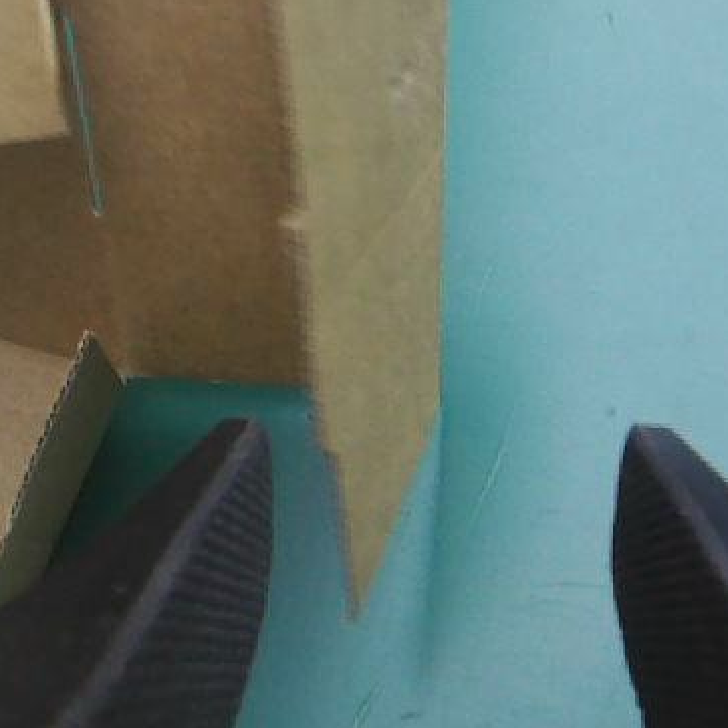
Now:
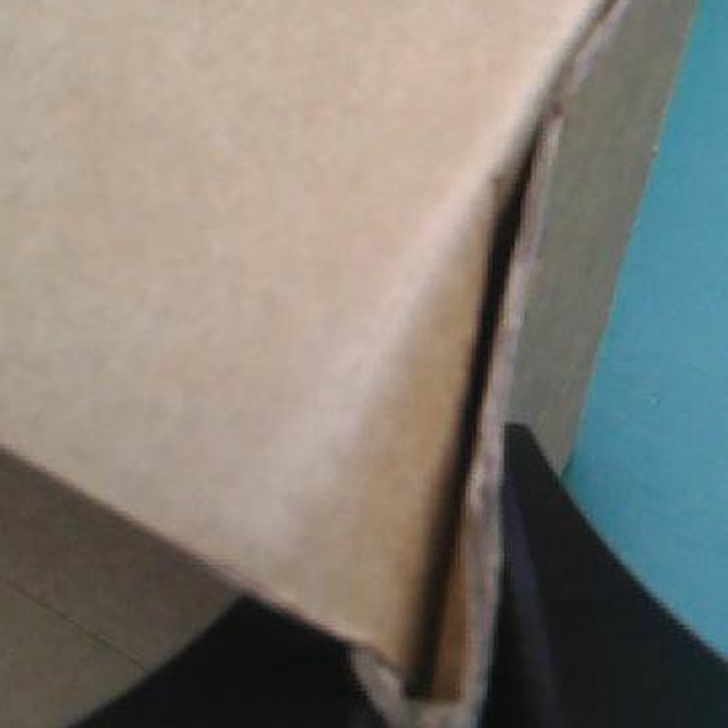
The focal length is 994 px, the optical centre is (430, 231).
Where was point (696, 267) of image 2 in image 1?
[476, 175]
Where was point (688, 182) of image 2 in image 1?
[450, 124]
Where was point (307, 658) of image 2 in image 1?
on the gripper
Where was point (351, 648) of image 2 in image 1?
on the gripper
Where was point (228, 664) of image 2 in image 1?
on the gripper
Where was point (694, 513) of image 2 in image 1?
[534, 327]
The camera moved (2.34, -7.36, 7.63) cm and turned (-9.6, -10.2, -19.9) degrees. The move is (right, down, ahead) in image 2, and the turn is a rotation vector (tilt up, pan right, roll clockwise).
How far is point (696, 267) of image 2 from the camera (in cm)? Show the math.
Same point in image 1: (476, 175)
Lens distortion: small
With the camera's turn undone = (476, 175) rotated by (9.6, 10.2, 19.9) degrees = (704, 56)
Disparity in y = 56 − 267 = -211 px
Pixels from centre = 56 − 231 = -175 px
Depth = (focal length × move down − pixels from centre × move ahead) ÷ disparity = (994 × (-7.36) − (-175) × 7.63) ÷ (-211) = (-7315.84 − (-1335.25)) ÷ (-211) = -5980.59 ÷ (-211) = 28.3 cm
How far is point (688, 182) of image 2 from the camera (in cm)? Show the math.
Same point in image 1: (450, 124)
Lens distortion: small
With the camera's turn undone = (450, 124) rotated by (9.6, 10.2, 19.9) degrees = (697, -5)
Disparity in y = -5 − 182 = -187 px
Pixels from centre = -5 − 231 = -236 px
Depth = (focal length × move down − pixels from centre × move ahead) ÷ disparity = (994 × (-7.36) − (-236) × 7.63) ÷ (-187) = (-7315.84 − (-1800.68)) ÷ (-187) = -5515.16 ÷ (-187) = 29.5 cm
